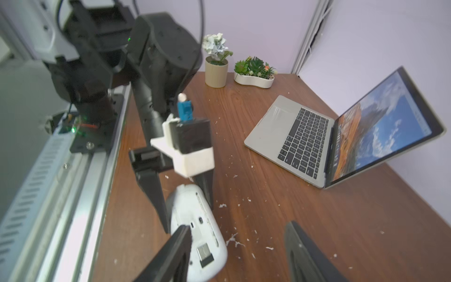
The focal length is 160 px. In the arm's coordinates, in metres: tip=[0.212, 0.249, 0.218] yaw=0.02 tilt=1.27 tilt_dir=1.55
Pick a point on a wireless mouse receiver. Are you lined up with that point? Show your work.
Wireless mouse receiver: pixel (206, 256)
Where the gripper would land if lowered straight down: (220, 270)
Error right in the image ≈ -0.017 m
Error up in the image ≈ 0.011 m
Image right, in the arm's axes = (cos(yaw), sin(yaw)) = (cos(0.02), sin(0.02)) = (1.000, 0.020)
Image up, in the arm's axes = (-sin(yaw), cos(yaw)) = (-0.020, 1.000)
Move = error right · image right + error up · image up = -0.017 · (1.000, 0.020) + 0.011 · (-0.020, 1.000) = (-0.017, 0.011) m
Goal = tip + move = (0.212, 0.249) + (-0.017, 0.011) = (0.195, 0.260) m
Distance to move = √((-0.017)² + 0.011²) = 0.02025 m
Lined up (within 0.02 m)? 0.02025 ≥ 0.02, so no
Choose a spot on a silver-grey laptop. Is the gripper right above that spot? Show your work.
Silver-grey laptop: pixel (293, 136)
Where the gripper would land if lowered straight down: (220, 270)
Error right in the image ≈ 0.198 m
Error up in the image ≈ 0.308 m
Image right, in the arm's axes = (cos(yaw), sin(yaw)) = (cos(0.02), sin(0.02)) = (1.000, 0.020)
Image up, in the arm's axes = (-sin(yaw), cos(yaw)) = (-0.020, 1.000)
Move = error right · image right + error up · image up = 0.198 · (1.000, 0.020) + 0.308 · (-0.020, 1.000) = (0.192, 0.312) m
Goal = tip + move = (0.212, 0.249) + (0.192, 0.312) = (0.404, 0.561) m
Distance to move = √(0.192² + 0.312²) = 0.366 m
Lined up (within 0.02 m)? 0.366 ≥ 0.02, so no
